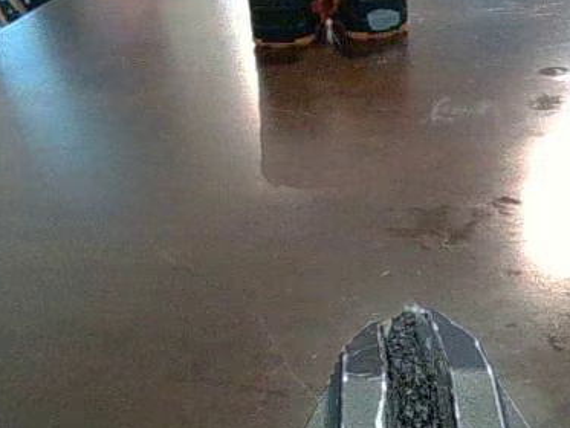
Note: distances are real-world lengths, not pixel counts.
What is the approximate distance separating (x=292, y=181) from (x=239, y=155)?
0.051 meters

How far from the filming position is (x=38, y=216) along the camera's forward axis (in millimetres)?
353

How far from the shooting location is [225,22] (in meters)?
0.620

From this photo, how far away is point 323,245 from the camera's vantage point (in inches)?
11.61

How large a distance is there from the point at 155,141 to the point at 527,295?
26.3cm

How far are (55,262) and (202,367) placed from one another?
0.115 m

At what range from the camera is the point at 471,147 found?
0.358 metres

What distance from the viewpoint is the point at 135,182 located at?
37.1 centimetres

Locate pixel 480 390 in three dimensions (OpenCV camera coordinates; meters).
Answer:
(0.026, 0.024, 0.081)

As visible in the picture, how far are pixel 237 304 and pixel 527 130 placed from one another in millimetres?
213

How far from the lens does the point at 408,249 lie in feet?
0.931

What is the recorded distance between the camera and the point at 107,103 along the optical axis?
0.482 meters

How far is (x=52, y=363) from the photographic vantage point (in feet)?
0.822

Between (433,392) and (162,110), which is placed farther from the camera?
(162,110)

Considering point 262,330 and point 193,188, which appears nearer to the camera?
point 262,330

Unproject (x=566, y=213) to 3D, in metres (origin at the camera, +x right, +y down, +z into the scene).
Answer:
(0.134, 0.000, 0.290)

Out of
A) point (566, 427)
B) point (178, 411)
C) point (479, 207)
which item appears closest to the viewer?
point (566, 427)

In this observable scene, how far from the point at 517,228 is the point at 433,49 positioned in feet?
0.835

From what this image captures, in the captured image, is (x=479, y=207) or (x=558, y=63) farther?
(x=558, y=63)

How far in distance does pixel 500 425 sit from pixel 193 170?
316 millimetres

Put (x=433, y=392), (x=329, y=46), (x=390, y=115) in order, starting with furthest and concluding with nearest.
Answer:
(x=329, y=46), (x=390, y=115), (x=433, y=392)

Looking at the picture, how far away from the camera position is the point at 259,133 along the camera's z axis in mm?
410

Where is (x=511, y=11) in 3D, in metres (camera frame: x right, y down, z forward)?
(0.201, -0.180, 0.557)
